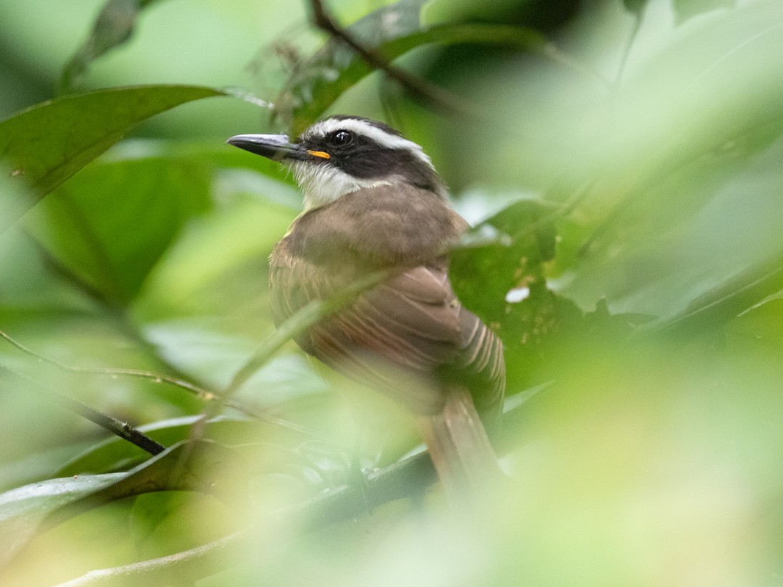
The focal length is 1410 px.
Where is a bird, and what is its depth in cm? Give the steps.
Position in the image: (409, 294)
Edges: (311, 125), (480, 487)
Size in pixels = √((480 − 311)² + (487 − 125)²) = 400 px
Physical size ≈ 13.3 cm
Depth = focal length × physical size / size in pixels = 1410 × 13.3 / 400 = 46.9 cm
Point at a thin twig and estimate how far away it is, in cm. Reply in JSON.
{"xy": [123, 372], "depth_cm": 41.5}
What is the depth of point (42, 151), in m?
0.391
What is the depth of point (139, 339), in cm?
51.8
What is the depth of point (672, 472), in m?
0.272
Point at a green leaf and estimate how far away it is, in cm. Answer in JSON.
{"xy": [23, 170], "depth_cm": 39.2}
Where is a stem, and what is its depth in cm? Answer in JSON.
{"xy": [56, 397], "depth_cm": 36.2}
